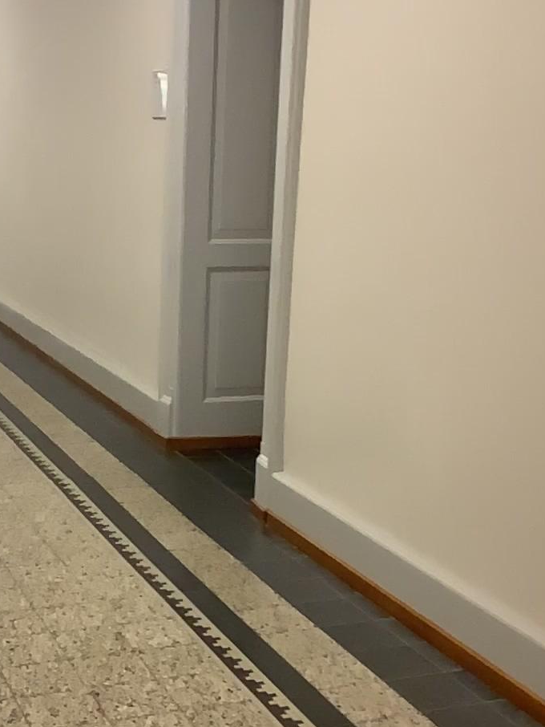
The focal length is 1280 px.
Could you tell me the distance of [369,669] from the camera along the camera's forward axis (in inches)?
142

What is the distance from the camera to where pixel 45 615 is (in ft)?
12.7

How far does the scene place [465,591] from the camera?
149 inches

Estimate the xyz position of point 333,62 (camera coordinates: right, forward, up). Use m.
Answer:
(0.20, 4.41, 1.02)

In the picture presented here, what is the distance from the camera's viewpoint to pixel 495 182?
11.8 feet

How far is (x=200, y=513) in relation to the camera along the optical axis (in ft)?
16.1

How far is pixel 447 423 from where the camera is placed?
152 inches

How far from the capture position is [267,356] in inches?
196

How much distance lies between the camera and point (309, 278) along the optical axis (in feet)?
15.2

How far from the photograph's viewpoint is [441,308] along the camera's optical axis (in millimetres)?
3862
